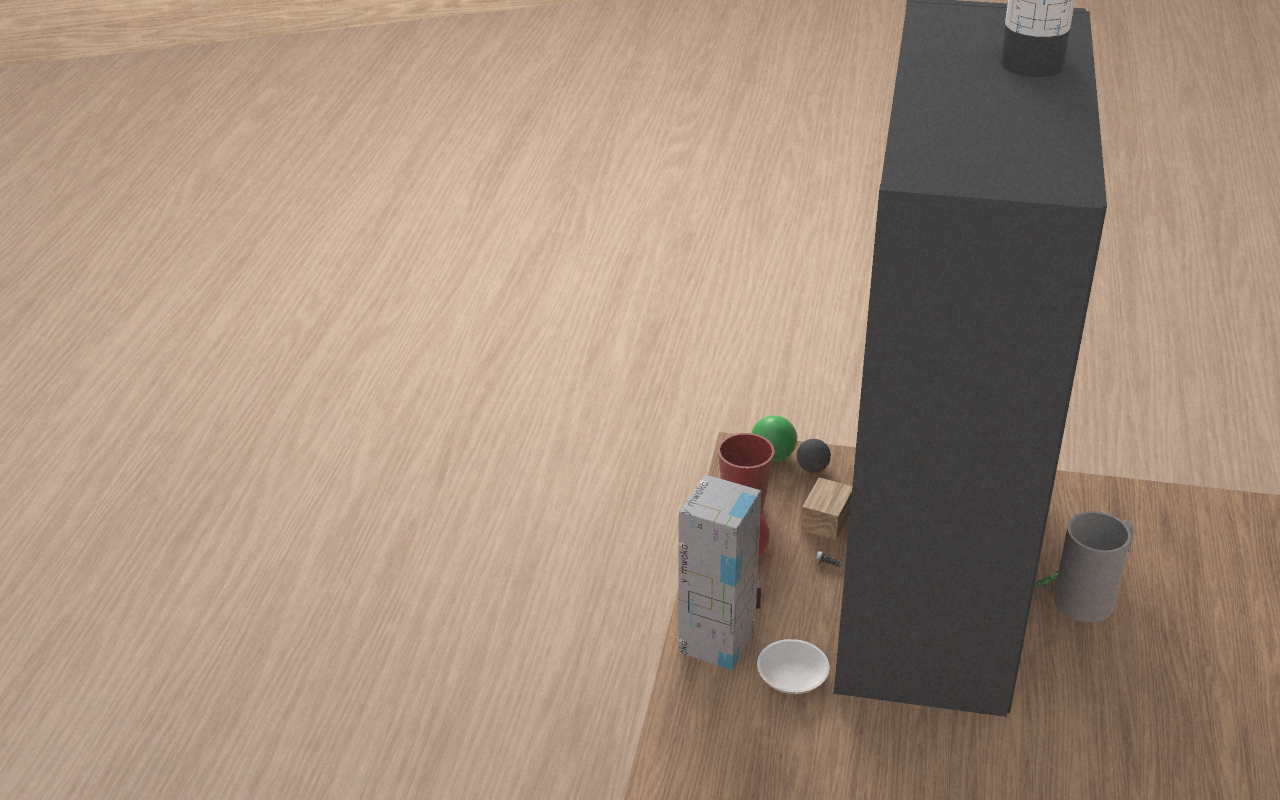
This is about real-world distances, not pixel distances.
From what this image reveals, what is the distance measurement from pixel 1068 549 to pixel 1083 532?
0.048 meters

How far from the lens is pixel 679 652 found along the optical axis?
171.7 centimetres

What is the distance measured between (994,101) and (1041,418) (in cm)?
29.4

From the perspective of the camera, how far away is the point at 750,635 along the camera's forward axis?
1.731 metres

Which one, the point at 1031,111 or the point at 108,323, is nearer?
the point at 1031,111

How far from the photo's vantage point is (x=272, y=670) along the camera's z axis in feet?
8.378

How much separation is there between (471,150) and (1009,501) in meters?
2.746

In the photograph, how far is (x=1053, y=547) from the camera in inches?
72.74

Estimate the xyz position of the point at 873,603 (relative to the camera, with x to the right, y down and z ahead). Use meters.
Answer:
(0.237, 0.206, 1.579)

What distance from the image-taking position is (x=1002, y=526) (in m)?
1.488

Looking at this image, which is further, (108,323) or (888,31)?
(888,31)

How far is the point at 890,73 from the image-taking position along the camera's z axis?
433.1 centimetres

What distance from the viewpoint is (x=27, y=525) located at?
2850mm

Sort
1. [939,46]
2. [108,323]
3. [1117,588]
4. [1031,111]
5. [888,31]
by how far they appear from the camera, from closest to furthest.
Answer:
[1031,111]
[939,46]
[1117,588]
[108,323]
[888,31]

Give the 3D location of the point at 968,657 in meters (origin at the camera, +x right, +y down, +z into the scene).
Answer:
(0.337, 0.264, 1.598)

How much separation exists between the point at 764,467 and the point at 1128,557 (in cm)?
44.0

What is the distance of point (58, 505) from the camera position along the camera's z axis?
2.894 meters
